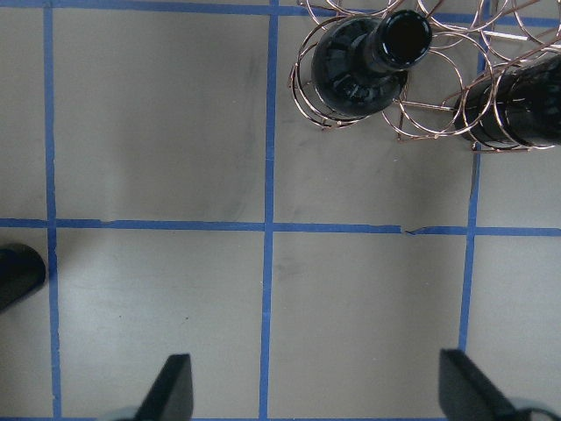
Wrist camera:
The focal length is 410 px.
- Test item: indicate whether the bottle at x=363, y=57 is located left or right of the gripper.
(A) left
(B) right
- B
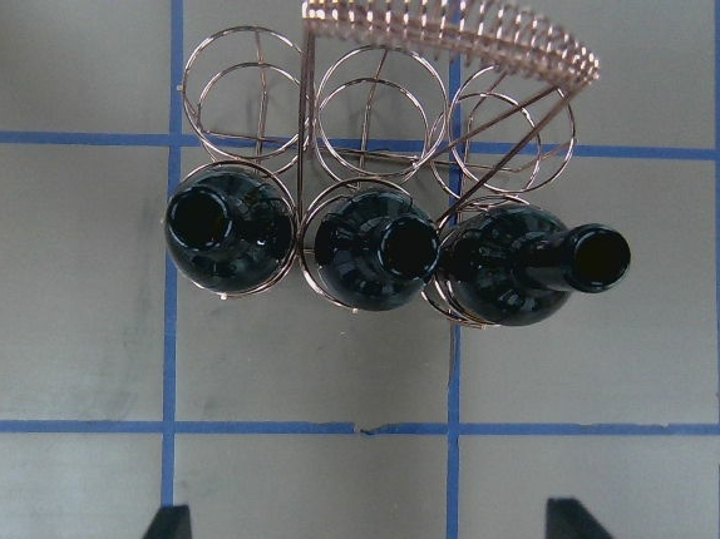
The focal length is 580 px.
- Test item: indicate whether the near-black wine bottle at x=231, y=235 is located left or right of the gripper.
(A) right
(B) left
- B
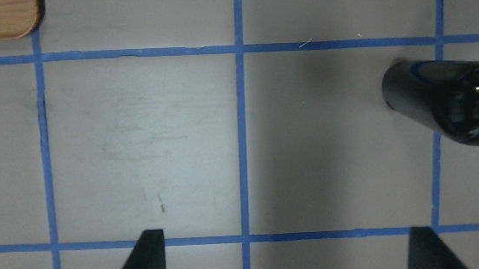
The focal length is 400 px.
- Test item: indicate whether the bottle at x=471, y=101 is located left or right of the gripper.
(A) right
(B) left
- A
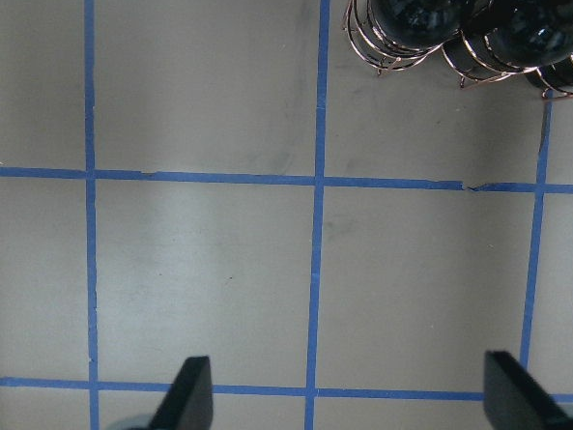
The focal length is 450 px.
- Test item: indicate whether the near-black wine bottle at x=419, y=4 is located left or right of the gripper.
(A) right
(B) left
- A
